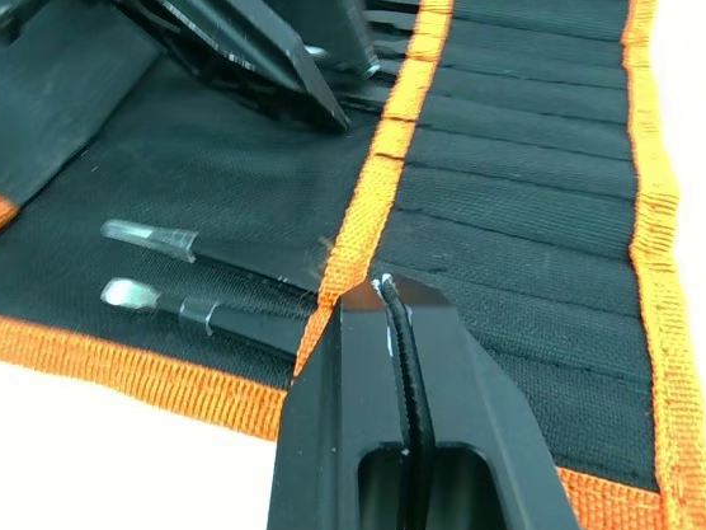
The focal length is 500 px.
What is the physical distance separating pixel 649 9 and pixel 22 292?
0.208 m

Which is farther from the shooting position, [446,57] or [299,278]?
[446,57]

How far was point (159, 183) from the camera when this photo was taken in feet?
0.449

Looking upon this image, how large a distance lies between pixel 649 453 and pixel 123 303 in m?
0.109

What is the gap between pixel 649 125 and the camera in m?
0.139

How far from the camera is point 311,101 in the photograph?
13.3 centimetres

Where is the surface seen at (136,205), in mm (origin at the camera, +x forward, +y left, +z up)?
(133, 59, 16)

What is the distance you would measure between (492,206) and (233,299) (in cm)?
6.6

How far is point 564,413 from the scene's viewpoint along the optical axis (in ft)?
0.309

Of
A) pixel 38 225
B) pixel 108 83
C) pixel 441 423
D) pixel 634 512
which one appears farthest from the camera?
pixel 108 83

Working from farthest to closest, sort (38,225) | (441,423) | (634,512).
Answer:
1. (38,225)
2. (634,512)
3. (441,423)

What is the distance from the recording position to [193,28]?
12.3 cm

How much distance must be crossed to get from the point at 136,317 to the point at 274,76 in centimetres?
7.0

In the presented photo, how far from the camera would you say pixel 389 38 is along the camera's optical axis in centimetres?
17.0

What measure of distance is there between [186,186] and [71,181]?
33mm

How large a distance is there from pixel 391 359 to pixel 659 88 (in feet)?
0.439

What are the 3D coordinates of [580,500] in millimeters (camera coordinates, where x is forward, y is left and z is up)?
(86, -39, -40)

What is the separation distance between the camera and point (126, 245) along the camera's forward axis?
12.2 cm

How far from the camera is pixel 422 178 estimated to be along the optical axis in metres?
0.131

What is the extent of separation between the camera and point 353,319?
7.5 cm

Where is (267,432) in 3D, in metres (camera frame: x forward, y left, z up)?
(0.098, 0.017, -0.033)

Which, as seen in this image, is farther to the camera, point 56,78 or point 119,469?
point 56,78

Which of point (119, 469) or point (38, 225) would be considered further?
point (38, 225)
